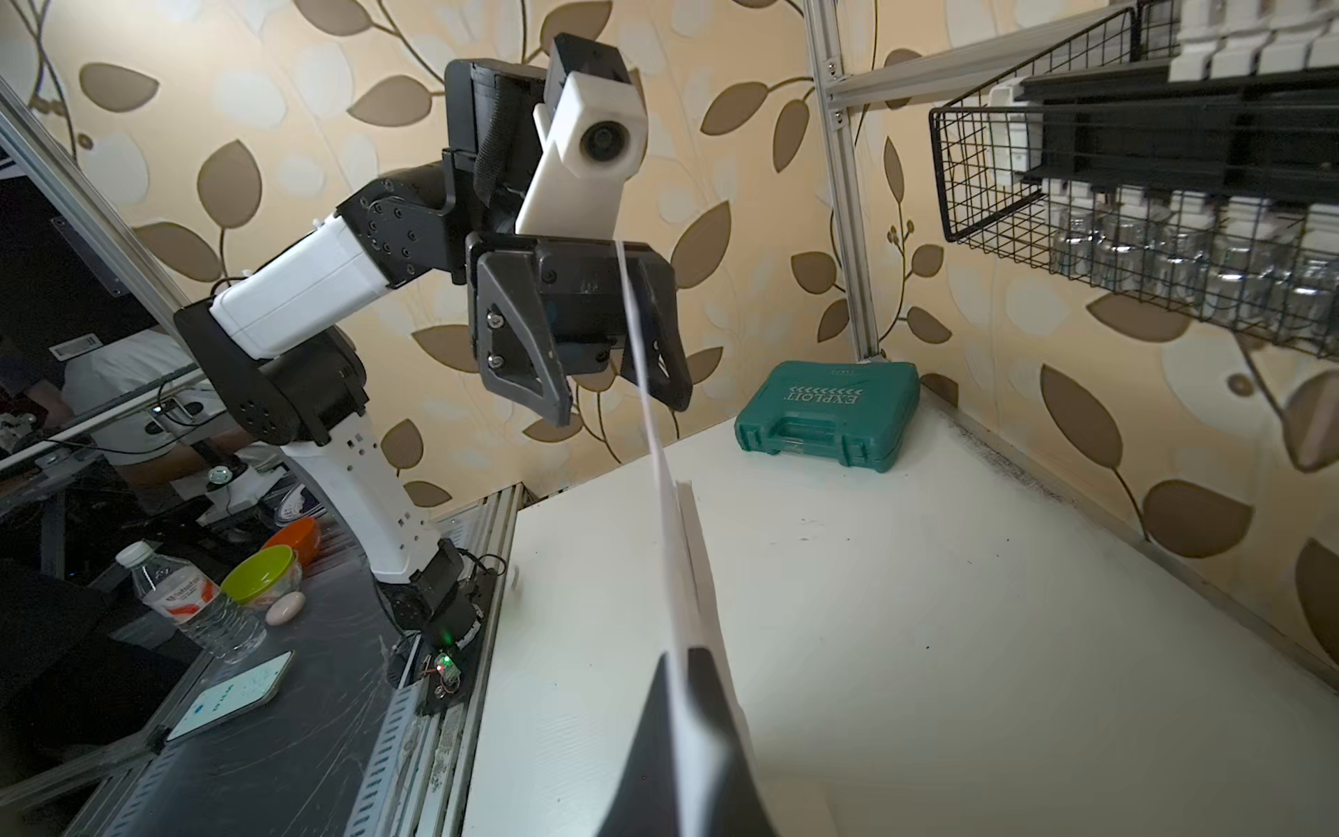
the rack distance from viewpoint	0.204 m.
the green tool case estimated length	0.240 m.
